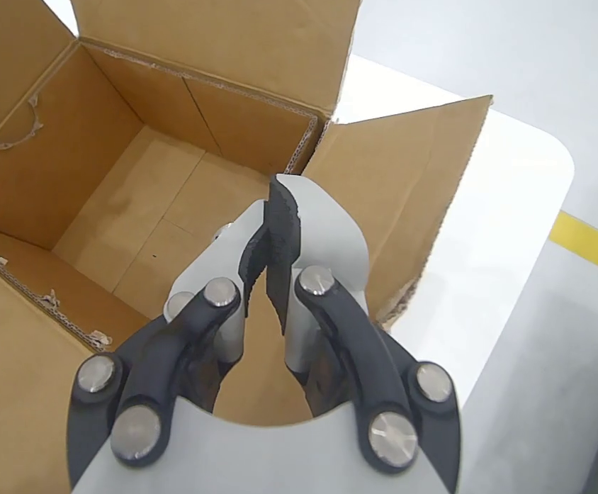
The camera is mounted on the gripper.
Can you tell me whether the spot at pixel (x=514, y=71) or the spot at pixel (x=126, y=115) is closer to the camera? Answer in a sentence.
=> Between the spot at pixel (x=514, y=71) and the spot at pixel (x=126, y=115), the one closer to the camera is the spot at pixel (x=126, y=115).
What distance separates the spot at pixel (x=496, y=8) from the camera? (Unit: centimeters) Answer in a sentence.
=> The spot at pixel (x=496, y=8) appears at a camera distance of 123.0 centimetres.
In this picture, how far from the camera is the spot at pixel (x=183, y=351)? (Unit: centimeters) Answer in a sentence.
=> Relative to the camera, the spot at pixel (x=183, y=351) sits at a depth of 7.4 centimetres.
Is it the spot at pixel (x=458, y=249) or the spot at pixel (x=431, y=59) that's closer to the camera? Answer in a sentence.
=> Weighing the spot at pixel (x=458, y=249) against the spot at pixel (x=431, y=59) for camera distance, the nearer is the spot at pixel (x=458, y=249).
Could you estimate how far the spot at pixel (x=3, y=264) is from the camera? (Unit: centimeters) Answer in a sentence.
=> Relative to the camera, the spot at pixel (x=3, y=264) sits at a depth of 27.1 centimetres.
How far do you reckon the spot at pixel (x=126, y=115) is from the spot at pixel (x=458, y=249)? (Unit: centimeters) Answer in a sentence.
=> distance from the spot at pixel (x=126, y=115) to the spot at pixel (x=458, y=249) is roughly 46.3 centimetres
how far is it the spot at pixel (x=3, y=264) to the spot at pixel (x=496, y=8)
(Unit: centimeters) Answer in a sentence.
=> The real-world distance between the spot at pixel (x=3, y=264) and the spot at pixel (x=496, y=8) is approximately 170.8 centimetres.
